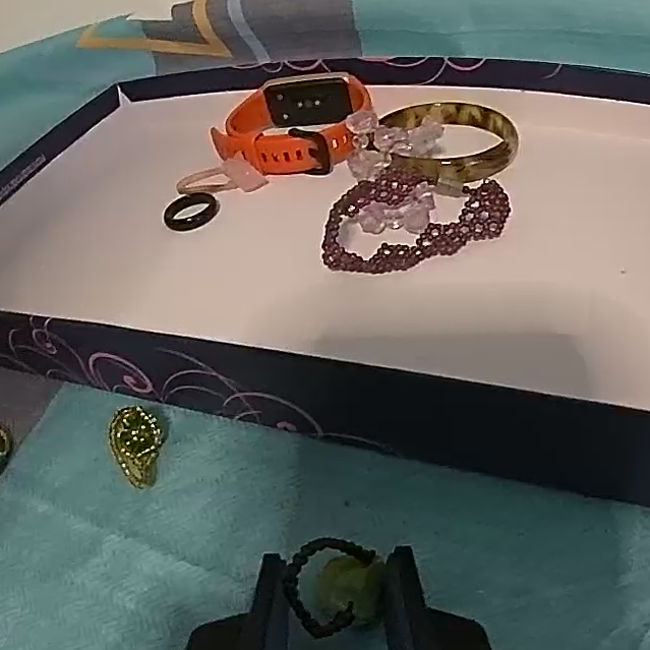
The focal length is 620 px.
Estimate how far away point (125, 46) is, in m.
0.398
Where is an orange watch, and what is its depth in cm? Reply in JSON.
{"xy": [314, 98], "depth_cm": 26.1}
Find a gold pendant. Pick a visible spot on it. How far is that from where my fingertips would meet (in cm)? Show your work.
Where the fingertips would meet: at (337, 590), depth ~ 12.9 cm
Gold pendant: at (133, 428), depth ~ 16.5 cm
Forward = object depth - fingertip depth = 16.5 - 12.9 = 3.6 cm
Right of the fingertips ~ -5.6 cm
Down from the fingertips ~ -3.4 cm
Total distance = sqrt(forward**2 + right**2 + down**2) = sqrt(3.6**2 + (-5.6)**2 + (-3.4)**2) = 7.5 cm
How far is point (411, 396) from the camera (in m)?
0.128
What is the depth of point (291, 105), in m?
0.266
